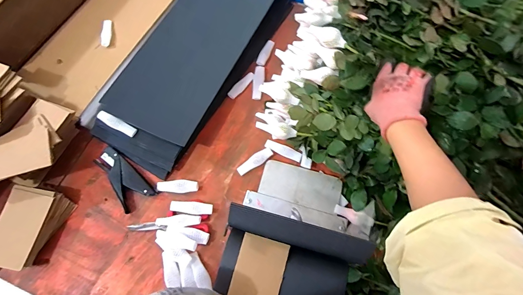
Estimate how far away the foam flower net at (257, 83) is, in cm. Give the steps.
Edge pixels: (261, 66), (254, 99)
Real span ~ 8.7 cm
Apparent span = sqrt((261 - 254)**2 + (99 - 66)**2) = 34 px
Focal length ~ 280 px
Distance from the camera = focal length * real span / apparent span = 280 * 8.7 / 34 = 71.6 cm
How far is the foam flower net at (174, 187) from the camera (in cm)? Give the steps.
Edge pixels: (156, 186), (198, 186)
Real span ~ 9.3 cm
Apparent span = 198 - 156 = 42 px
Distance from the camera = focal length * real span / apparent span = 280 * 9.3 / 42 = 62.0 cm
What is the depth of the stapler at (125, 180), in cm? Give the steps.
Edge pixels: (109, 146), (143, 194)
Real span ~ 12.7 cm
Apparent span = sqrt((143 - 109)**2 + (194 - 146)**2) = 59 px
Distance from the camera = focal length * real span / apparent span = 280 * 12.7 / 59 = 60.3 cm
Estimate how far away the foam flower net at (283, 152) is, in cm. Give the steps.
Edge pixels: (265, 142), (301, 159)
Real span ~ 9.0 cm
Apparent span = sqrt((301 - 265)**2 + (159 - 142)**2) = 40 px
Distance from the camera = focal length * real span / apparent span = 280 * 9.0 / 40 = 63.0 cm
